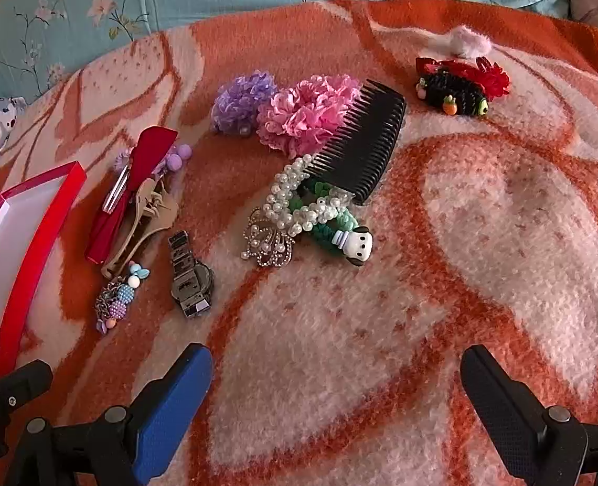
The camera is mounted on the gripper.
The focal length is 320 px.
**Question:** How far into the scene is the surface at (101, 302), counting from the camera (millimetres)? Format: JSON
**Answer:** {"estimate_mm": 225}

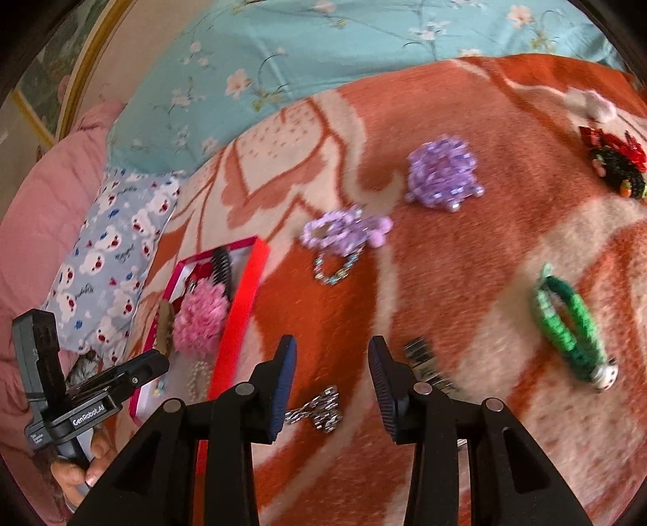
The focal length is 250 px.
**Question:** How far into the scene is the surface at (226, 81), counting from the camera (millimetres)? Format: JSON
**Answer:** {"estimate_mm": 350}

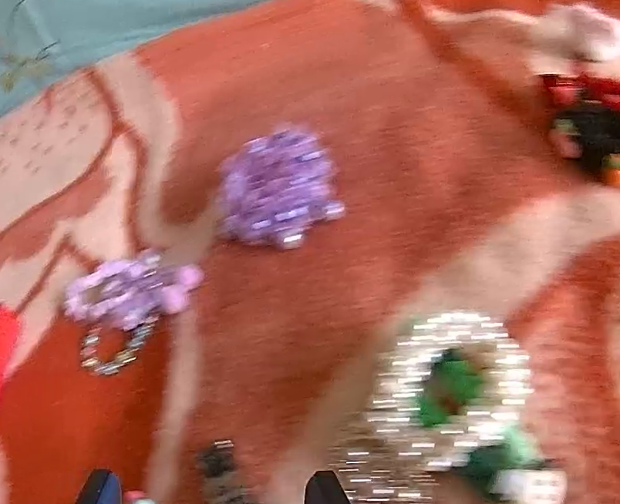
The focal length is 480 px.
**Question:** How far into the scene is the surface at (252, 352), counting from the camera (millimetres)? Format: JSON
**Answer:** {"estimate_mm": 237}

